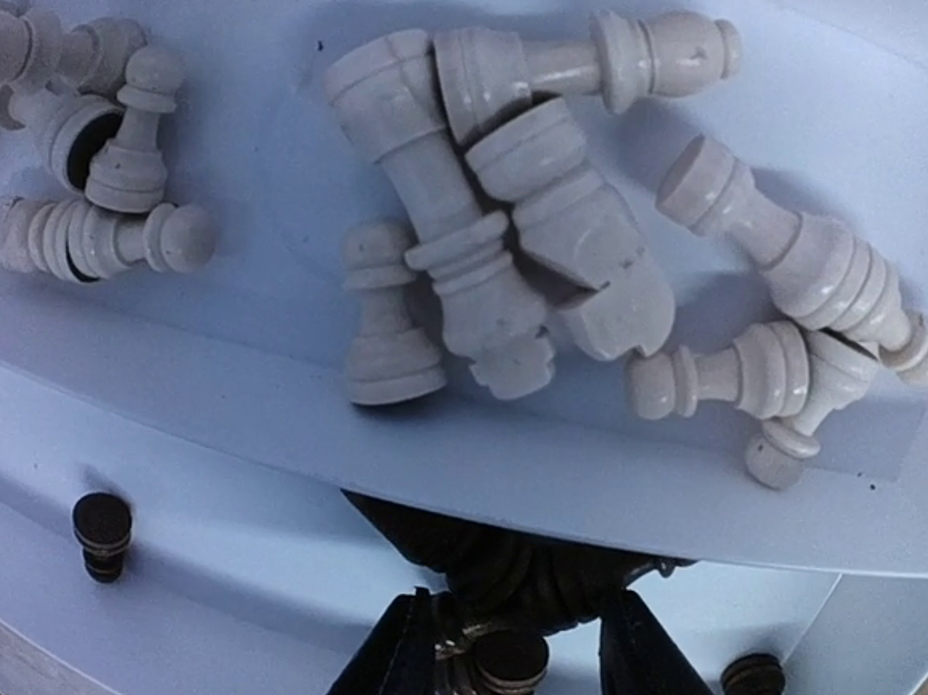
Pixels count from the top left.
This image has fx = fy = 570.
Determine whether the gripper is lined up with the white plastic tray near <872, 103> to a tolerance of 2 inches. Nope
How far forward of the tool tip is the white plastic tray near <872, 103>, along the tool axis? Around 0.9 inches
